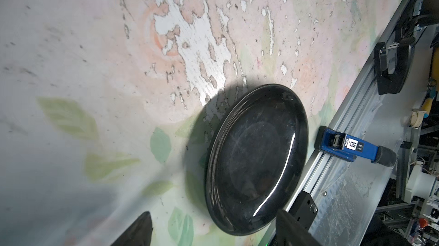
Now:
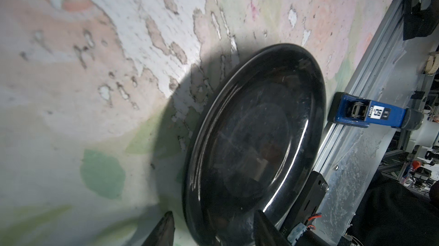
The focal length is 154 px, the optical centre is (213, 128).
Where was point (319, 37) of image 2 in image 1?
[304, 83]
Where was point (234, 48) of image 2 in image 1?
[245, 83]
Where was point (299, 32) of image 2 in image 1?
[289, 79]
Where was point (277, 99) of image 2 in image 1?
[271, 119]
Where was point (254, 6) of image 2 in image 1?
[259, 61]
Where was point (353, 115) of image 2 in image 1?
[333, 144]
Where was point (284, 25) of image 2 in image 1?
[278, 73]
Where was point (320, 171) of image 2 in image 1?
[310, 193]
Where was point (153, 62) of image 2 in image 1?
[199, 84]
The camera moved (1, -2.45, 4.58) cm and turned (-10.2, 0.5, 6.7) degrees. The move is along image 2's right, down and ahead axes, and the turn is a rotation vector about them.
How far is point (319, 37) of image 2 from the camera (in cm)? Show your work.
In image 1: (304, 83)
Lens distortion: small, but non-square pixels can throw off triangulation
Estimated depth ≈ 14.0 cm
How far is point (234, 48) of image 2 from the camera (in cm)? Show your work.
In image 1: (245, 83)
Lens distortion: small, but non-square pixels can throw off triangulation
Estimated depth ≈ 9.3 cm
